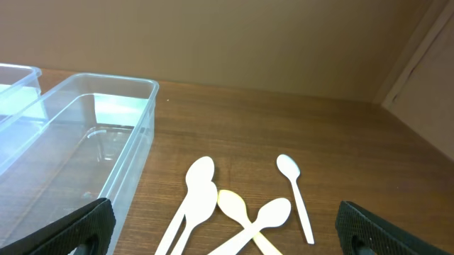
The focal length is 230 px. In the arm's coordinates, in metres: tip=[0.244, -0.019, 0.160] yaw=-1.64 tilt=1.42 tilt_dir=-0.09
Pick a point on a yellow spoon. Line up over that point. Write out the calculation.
Yellow spoon: at (230, 202)
Where the gripper would land: below the picture
Offset right in the picture ≈ 0.033 m
Offset up in the picture ≈ 0.141 m
Picture right, in the arm's axes = (cos(yaw), sin(yaw)) = (cos(-1.64), sin(-1.64)) = (-0.069, -0.998)
Picture up, in the arm's axes = (-sin(yaw), cos(yaw)) = (0.998, -0.069)
Move = offset right · picture right + offset up · picture up = 0.033 · (-0.069, -0.998) + 0.141 · (0.998, -0.069) = (0.138, -0.043) m
Goal = tip + move = (0.244, -0.019) + (0.138, -0.043) = (0.382, -0.062) m
Length of the move = √(0.138² + (-0.043)²) = 0.145 m
Lined up already (within 0.02 m)? 0.145 ≥ 0.02, so no
